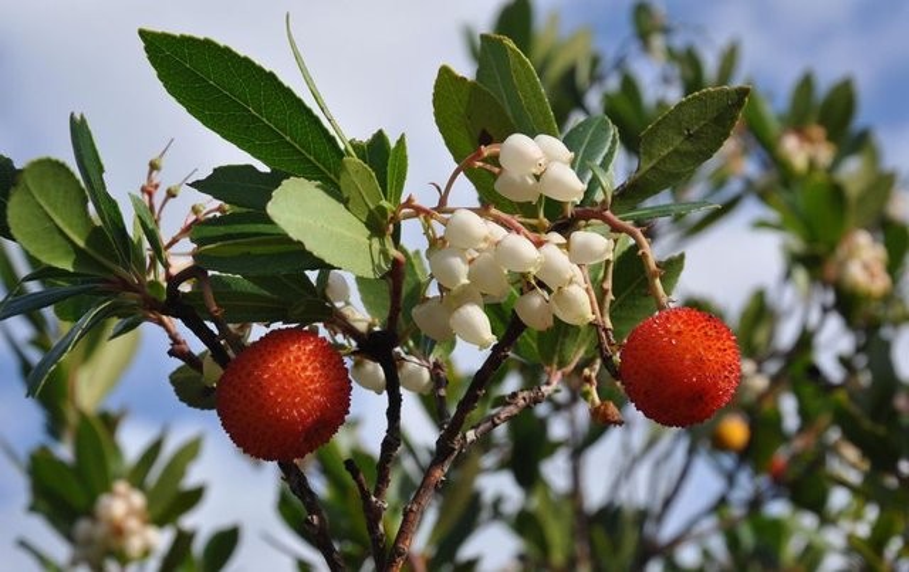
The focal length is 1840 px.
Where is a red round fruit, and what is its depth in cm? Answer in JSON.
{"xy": [284, 395], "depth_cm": 30.2}
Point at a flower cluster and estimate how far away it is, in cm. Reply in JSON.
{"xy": [512, 253], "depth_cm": 30.2}
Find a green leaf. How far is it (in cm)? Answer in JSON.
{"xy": [245, 104], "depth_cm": 30.2}
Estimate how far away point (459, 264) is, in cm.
30.4
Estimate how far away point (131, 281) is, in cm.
31.4
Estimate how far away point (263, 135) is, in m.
0.305
